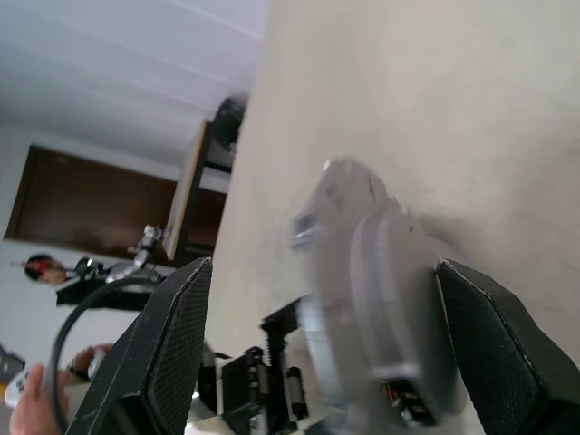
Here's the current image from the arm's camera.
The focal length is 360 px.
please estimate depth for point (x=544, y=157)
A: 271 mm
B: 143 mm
B

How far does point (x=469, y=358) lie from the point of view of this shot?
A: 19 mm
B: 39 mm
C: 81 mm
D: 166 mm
C

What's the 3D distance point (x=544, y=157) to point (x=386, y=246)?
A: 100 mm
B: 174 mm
A

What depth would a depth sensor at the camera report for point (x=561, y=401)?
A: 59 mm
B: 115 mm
A

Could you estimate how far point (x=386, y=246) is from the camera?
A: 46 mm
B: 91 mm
B

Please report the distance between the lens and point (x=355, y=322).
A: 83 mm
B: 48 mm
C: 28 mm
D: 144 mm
A

